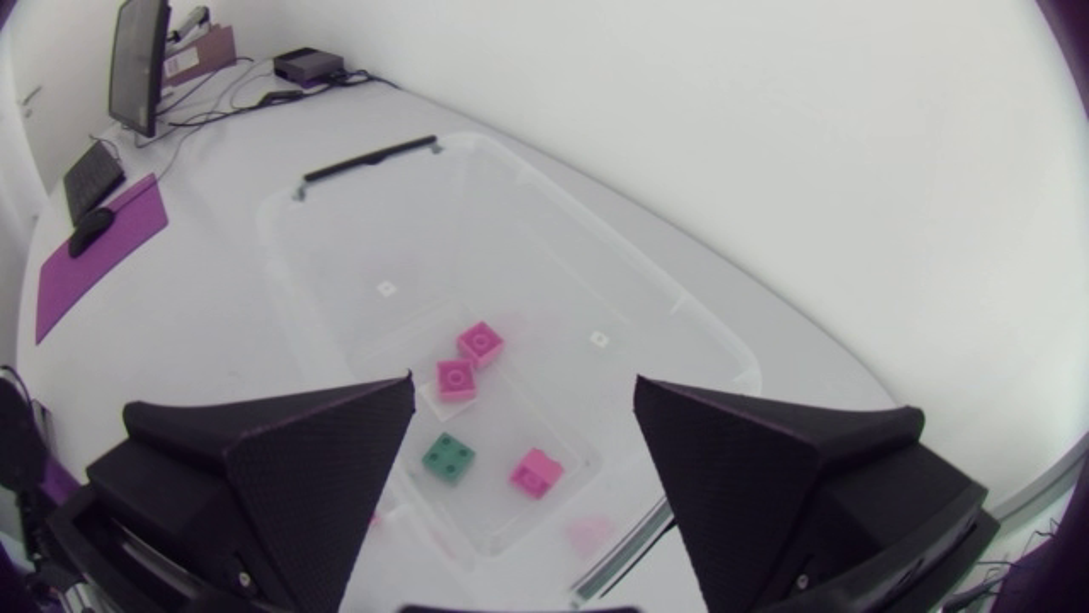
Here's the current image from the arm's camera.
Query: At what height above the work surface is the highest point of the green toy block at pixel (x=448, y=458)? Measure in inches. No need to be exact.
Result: 1
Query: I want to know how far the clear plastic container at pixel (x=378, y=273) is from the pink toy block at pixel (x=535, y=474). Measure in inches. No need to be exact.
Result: 8
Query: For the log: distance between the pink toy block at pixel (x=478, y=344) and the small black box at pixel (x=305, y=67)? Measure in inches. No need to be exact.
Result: 33
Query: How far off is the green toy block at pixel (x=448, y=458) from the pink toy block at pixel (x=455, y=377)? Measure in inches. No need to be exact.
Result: 3
